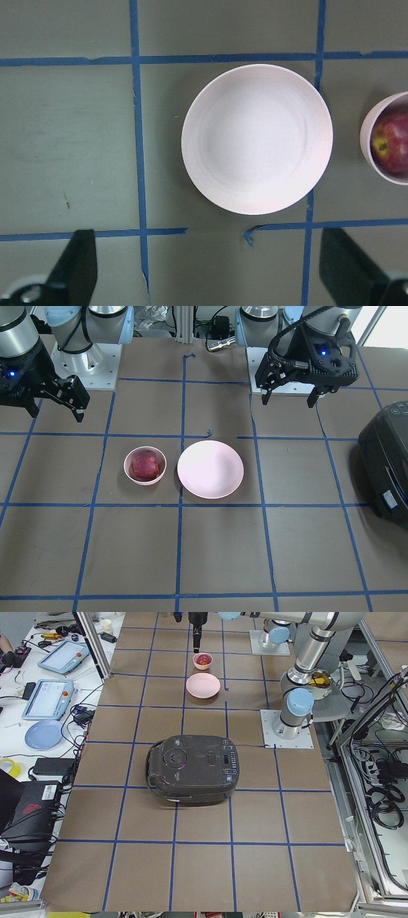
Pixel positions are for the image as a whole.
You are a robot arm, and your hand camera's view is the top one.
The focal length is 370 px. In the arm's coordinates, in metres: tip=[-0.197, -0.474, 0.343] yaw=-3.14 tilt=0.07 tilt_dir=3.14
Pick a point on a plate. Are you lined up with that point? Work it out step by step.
Plate: at (258, 140)
Going straight down, the gripper lands at: (177, 123)
Offset right in the picture ≈ 0.107 m
Offset up in the picture ≈ -0.023 m
Picture right, in the arm's axes = (cos(yaw), sin(yaw)) = (cos(-3.14), sin(-3.14)) = (-1.000, -0.002)
Picture up, in the arm's axes = (-sin(yaw), cos(yaw)) = (0.002, -1.000)
Move = offset right × picture right + offset up × picture up = 0.107 × (-1.000, -0.002) + (-0.023) × (0.002, -1.000) = (-0.107, 0.023) m
Target = tip + move = (-0.197, -0.474) + (-0.107, 0.023) = (-0.304, -0.451) m
Distance to move = √((-0.107)² + 0.023²) = 0.109 m
Lined up (within 0.02 m)? 0.109 ≥ 0.02, so no
